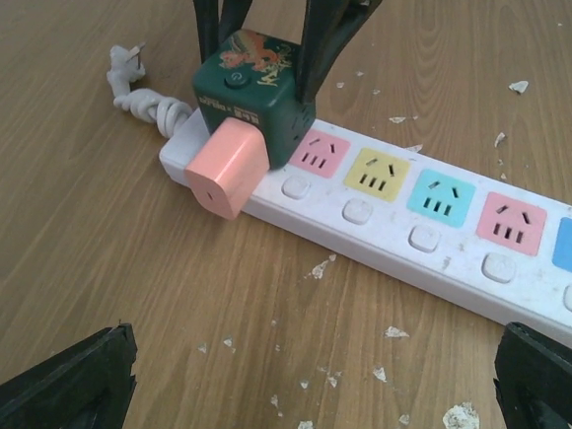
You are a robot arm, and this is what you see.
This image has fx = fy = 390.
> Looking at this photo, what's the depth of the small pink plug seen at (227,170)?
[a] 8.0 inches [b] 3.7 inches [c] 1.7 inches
a
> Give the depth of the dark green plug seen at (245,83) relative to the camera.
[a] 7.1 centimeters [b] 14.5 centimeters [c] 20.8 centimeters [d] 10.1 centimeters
c
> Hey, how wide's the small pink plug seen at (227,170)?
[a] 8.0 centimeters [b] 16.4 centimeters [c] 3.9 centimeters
c
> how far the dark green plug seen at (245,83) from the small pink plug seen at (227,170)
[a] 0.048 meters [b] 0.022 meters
a
